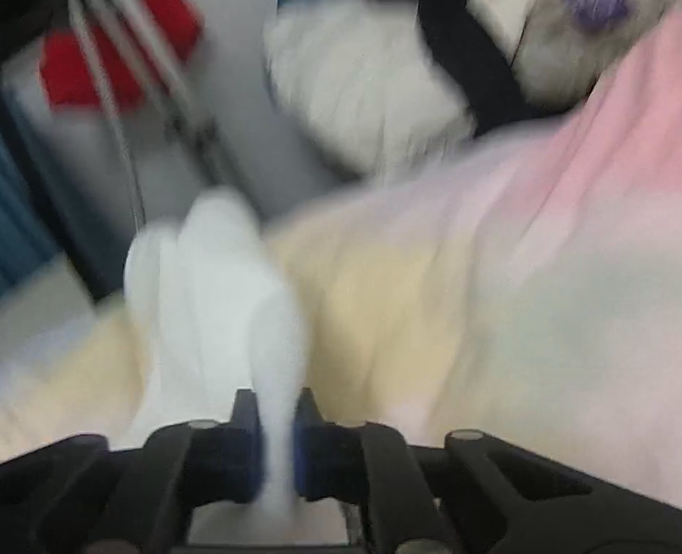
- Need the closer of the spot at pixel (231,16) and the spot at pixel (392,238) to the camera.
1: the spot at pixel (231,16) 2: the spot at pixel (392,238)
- 2
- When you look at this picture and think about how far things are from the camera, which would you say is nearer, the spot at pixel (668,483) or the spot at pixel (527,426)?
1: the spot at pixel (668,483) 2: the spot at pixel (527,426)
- 1
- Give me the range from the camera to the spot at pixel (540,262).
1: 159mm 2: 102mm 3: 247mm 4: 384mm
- 3
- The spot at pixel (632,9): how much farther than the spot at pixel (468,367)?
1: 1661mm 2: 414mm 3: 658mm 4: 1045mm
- 2
